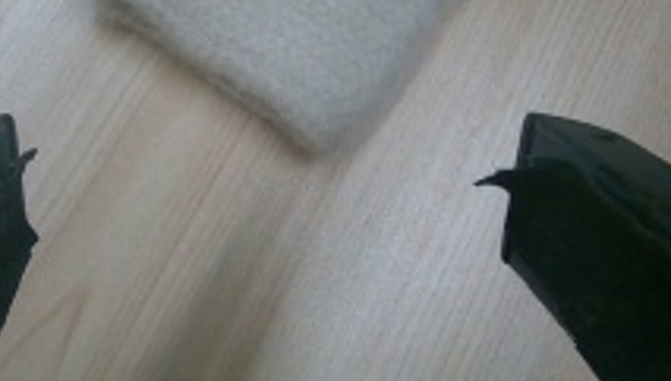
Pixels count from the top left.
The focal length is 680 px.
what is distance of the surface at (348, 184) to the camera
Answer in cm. approximately 17.1 cm
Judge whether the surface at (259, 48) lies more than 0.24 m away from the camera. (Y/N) N
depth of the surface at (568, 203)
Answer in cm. approximately 9.2 cm
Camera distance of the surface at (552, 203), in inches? approximately 3.8 in
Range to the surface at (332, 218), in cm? approximately 16.8 cm
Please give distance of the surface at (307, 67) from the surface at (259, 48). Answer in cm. approximately 1.2 cm
